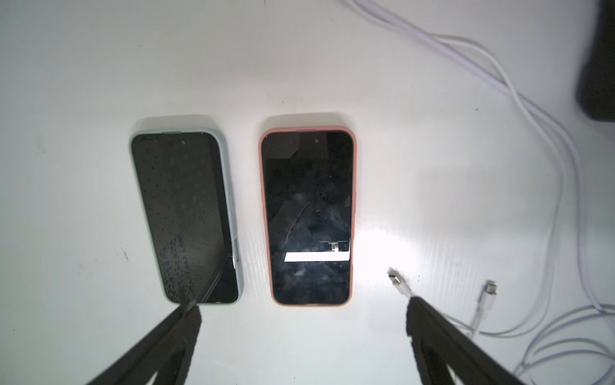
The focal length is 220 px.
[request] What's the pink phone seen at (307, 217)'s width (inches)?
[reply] ~2.8 in
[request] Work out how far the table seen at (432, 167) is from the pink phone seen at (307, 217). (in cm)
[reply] ~9.8 cm
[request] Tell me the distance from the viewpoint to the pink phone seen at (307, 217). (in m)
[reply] ~0.171 m
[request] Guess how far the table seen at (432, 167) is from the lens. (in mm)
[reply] ~155 mm
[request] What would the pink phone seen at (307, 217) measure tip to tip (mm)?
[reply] ~144 mm
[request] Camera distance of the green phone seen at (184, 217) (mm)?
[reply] ~179 mm
